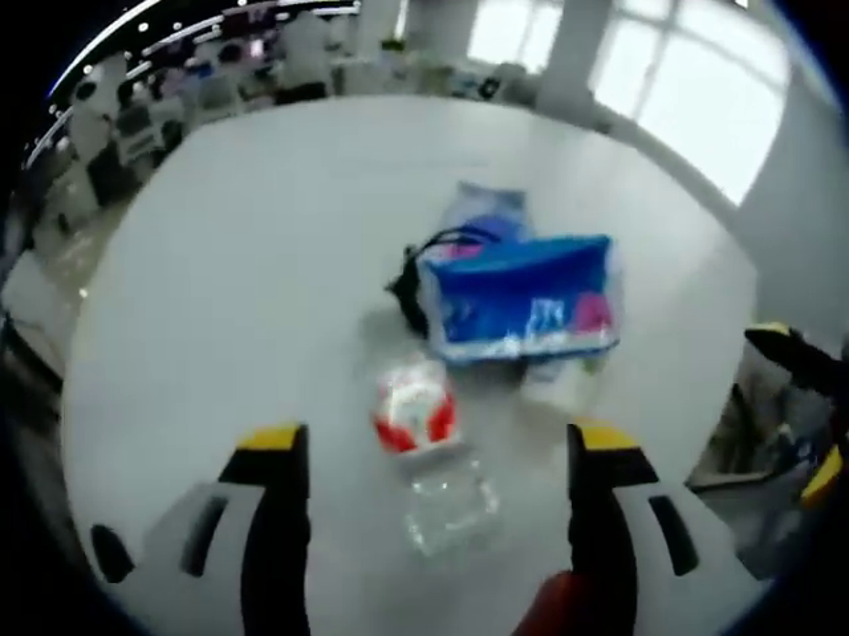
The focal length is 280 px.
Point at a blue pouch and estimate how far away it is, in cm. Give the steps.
Position in the image: (532, 298)
Endpoints: (513, 242), (525, 357)
Apparent size = √((525 - 513)² + (357 - 242)²) = 116 px
Actual size ≈ 7.5 cm
Distance from the camera = focal length · actual size / apparent size = 280 · 7.5 / 116 = 18.1 cm
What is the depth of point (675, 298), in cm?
34.0
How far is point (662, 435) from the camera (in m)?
0.199
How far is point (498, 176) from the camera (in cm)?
43.6
